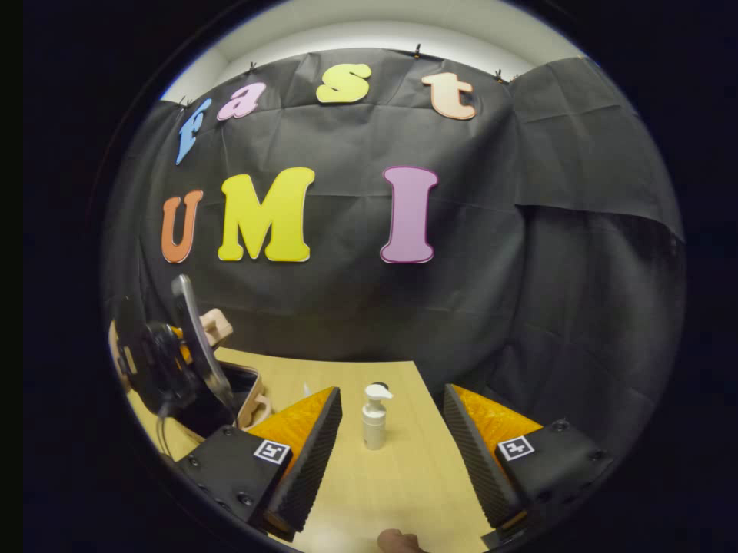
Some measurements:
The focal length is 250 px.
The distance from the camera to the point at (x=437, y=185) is 72.3 centimeters.
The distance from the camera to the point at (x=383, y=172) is 70.2 centimeters.
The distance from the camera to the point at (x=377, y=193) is 71.3 centimeters.
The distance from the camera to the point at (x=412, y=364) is 81.1 centimeters.
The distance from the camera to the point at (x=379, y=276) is 76.2 centimeters.
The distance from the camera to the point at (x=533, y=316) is 72.9 centimeters.
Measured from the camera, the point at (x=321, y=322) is 77.5 centimeters away.
